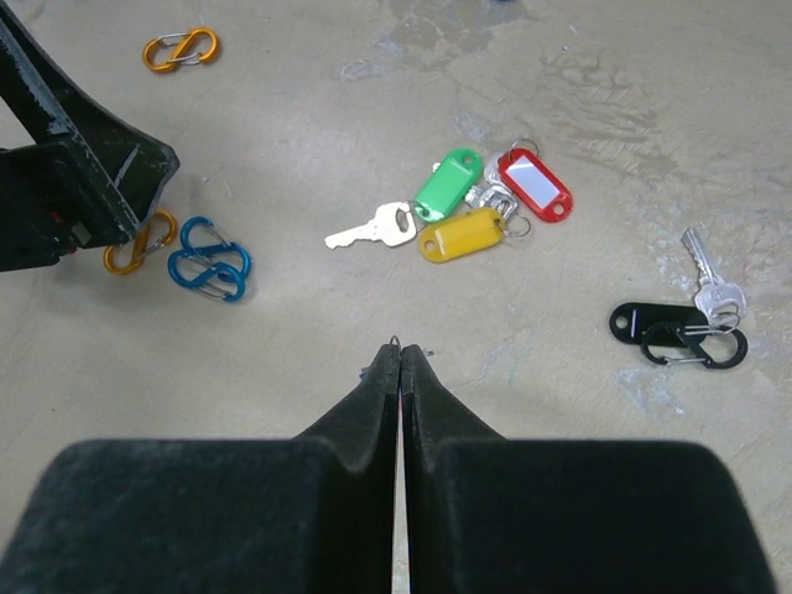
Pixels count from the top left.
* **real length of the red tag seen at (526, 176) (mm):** 48
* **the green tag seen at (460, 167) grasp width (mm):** 22
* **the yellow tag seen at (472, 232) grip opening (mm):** 21
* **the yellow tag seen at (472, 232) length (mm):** 49
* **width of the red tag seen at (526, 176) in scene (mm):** 23
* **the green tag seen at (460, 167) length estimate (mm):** 49
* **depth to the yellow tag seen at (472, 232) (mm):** 269
